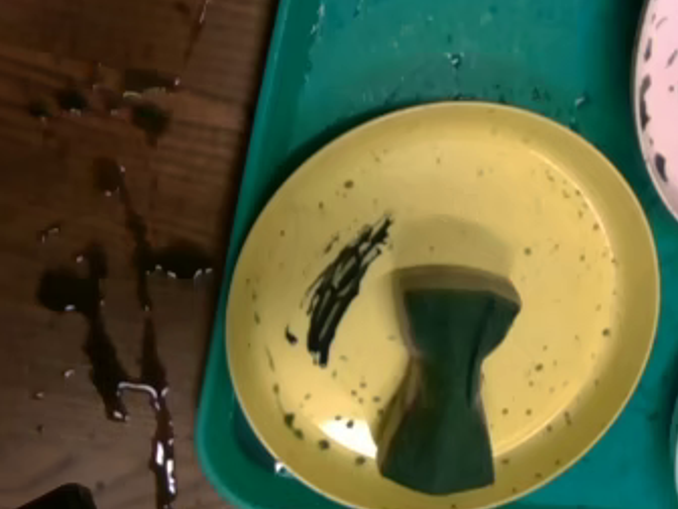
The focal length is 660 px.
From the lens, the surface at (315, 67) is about 257 millimetres away.
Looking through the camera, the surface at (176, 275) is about 276 millimetres away.
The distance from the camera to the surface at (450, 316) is 256 millimetres.
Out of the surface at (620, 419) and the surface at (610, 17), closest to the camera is the surface at (610, 17).
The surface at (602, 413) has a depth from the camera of 293 millimetres.
